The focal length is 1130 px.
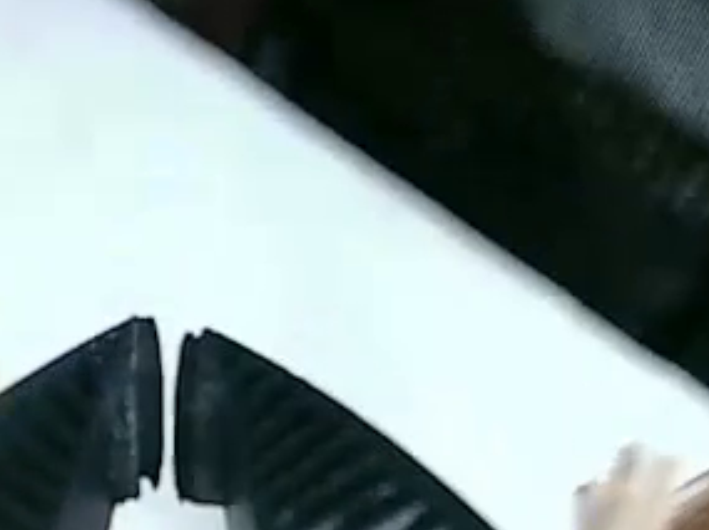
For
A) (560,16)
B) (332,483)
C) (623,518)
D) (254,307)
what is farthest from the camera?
(560,16)

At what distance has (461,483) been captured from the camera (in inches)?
15.78

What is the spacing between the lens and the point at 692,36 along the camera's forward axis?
0.659 m

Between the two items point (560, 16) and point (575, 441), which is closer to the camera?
point (575, 441)

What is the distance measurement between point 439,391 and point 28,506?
1.078ft

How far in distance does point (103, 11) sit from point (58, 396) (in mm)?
399

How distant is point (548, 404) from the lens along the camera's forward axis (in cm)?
43.6

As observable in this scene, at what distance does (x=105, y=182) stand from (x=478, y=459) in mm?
169

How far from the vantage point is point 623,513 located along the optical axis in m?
0.218

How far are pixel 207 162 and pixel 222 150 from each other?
1.0 centimetres

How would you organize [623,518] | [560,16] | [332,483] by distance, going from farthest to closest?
[560,16], [623,518], [332,483]

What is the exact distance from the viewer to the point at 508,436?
42.1 centimetres

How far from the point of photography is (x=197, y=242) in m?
0.426

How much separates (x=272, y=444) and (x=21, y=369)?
0.276 meters

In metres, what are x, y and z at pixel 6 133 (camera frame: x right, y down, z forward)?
(-0.135, -0.051, 0.426)

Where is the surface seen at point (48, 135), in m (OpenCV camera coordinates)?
(-0.120, -0.050, 0.433)

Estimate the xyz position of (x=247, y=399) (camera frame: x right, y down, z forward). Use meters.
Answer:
(-0.011, 0.014, 0.121)

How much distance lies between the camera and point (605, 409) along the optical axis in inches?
17.50

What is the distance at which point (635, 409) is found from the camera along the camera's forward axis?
17.72 inches

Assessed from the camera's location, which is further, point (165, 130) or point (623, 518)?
point (165, 130)

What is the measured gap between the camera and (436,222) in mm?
475

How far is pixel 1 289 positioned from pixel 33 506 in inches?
11.76

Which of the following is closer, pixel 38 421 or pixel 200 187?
pixel 38 421
